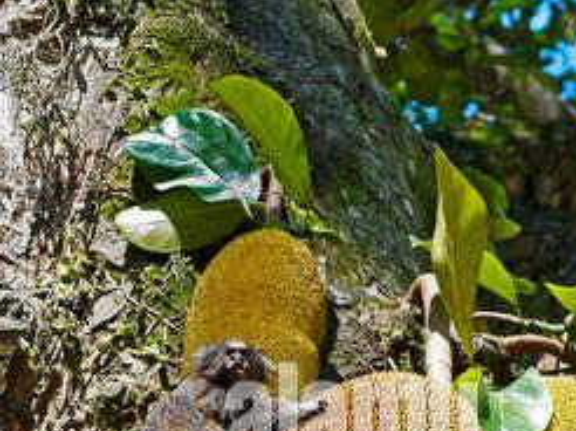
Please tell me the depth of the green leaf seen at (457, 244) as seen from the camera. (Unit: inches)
I'd say 77.1 in.
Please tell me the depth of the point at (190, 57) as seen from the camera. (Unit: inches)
I'd say 88.0 in.
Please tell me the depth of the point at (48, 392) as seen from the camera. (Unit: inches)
I'd say 80.4 in.
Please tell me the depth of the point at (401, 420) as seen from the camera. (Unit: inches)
I'd say 70.9 in.
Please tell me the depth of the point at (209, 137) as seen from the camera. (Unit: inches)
I'd say 81.9 in.
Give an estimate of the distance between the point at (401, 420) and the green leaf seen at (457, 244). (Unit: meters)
Around 0.226 m.
